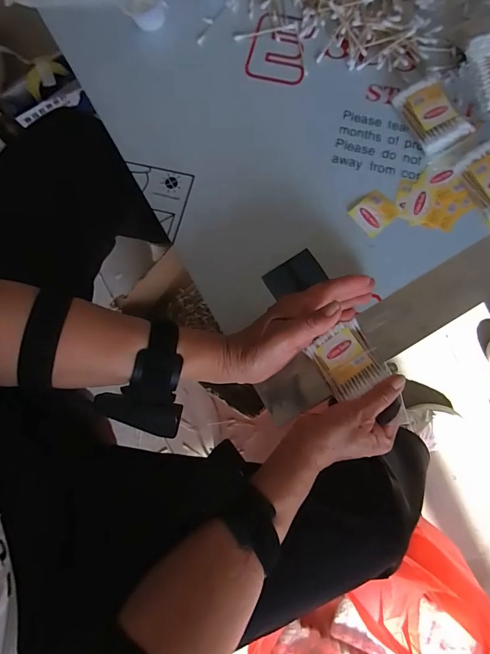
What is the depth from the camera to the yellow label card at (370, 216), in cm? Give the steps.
Edge pixels: (360, 227), (389, 199)
True size parallel to the image plane ~ 4.5 cm
Apparent size = sqrt((389 - 360)**2 + (227 - 199)**2) = 40 px
Focal length ~ 370 px
Depth = focal length * true size / apparent size = 370 * 4.5 / 40 = 41.6 cm
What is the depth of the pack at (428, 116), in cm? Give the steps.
Edge pixels: (413, 84), (453, 145)
True size parallel to the image plane ~ 8.1 cm
Apparent size = sqrt((453 - 413)**2 + (145 - 84)**2) = 73 px
Depth = focal length * true size / apparent size = 370 * 8.1 / 73 = 41.1 cm
